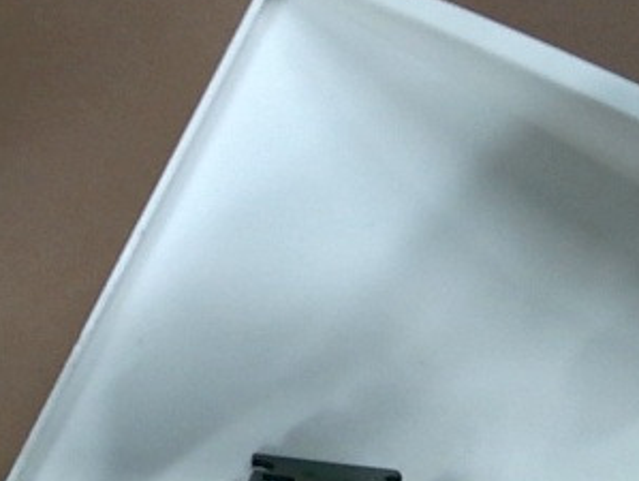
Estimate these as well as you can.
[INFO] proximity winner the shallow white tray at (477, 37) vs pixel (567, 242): shallow white tray at (477, 37)
